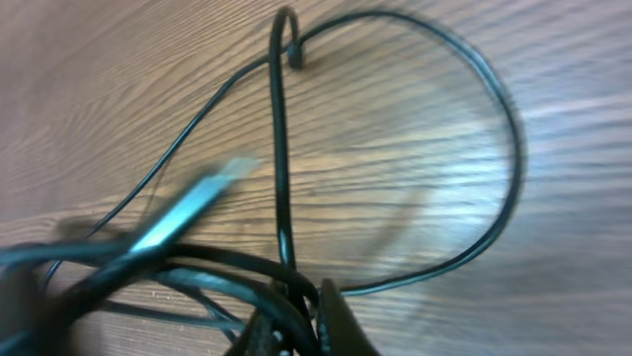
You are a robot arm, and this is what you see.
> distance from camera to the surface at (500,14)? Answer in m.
0.170m
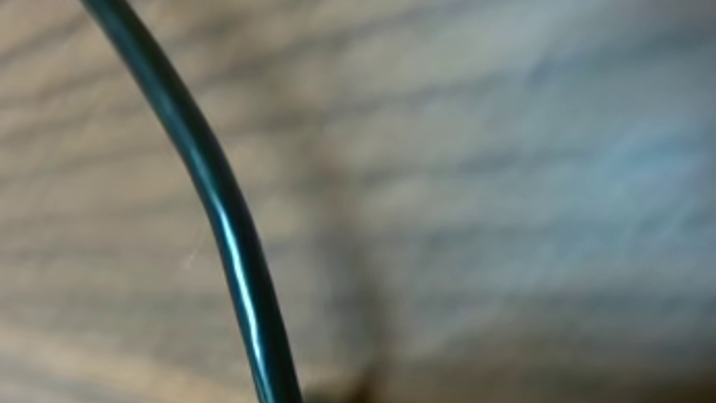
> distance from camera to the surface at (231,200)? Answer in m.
0.086m
